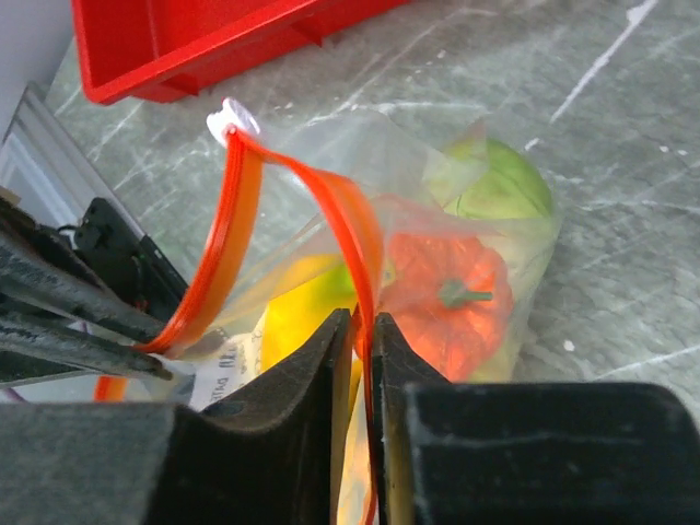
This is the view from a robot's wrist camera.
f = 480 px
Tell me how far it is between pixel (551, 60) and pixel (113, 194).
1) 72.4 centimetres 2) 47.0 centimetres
2)
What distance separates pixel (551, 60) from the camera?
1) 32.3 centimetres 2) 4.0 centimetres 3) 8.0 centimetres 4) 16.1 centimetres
1)
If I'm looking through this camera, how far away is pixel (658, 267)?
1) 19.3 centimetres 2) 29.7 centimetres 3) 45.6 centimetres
2)
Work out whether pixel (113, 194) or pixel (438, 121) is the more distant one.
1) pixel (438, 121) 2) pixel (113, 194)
2)
